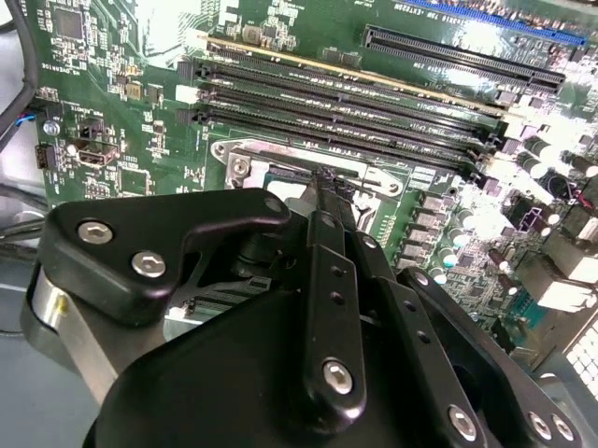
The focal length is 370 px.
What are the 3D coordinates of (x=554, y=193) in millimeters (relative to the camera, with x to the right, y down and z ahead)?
(130, -14, 186)

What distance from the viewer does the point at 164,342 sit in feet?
0.237

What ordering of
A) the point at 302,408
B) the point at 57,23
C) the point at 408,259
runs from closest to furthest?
1. the point at 302,408
2. the point at 57,23
3. the point at 408,259

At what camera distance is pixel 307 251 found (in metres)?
0.098

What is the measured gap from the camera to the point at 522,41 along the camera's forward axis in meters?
0.161

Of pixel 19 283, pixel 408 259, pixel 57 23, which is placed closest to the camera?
pixel 57 23

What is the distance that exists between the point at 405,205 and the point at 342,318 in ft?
0.463

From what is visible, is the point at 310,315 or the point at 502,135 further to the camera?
the point at 502,135

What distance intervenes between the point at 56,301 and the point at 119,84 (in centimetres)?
14.1

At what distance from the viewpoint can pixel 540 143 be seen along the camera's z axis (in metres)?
0.182

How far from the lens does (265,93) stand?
17.5cm

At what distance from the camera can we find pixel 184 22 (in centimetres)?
16.4

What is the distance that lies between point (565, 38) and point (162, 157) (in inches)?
7.69

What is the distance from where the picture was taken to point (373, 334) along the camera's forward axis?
88 millimetres

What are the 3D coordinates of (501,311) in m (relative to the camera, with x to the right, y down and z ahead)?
(0.133, 0.058, 0.240)

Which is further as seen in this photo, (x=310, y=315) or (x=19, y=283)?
(x=19, y=283)

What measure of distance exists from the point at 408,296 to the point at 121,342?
0.067m

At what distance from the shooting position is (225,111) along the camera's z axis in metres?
0.178

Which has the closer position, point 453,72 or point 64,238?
point 64,238

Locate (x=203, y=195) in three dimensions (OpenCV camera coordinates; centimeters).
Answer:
(-2.5, -0.7, 10.0)

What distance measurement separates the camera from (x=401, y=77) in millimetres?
172

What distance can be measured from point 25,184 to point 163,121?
11.0 cm

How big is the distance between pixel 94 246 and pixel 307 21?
0.452 ft
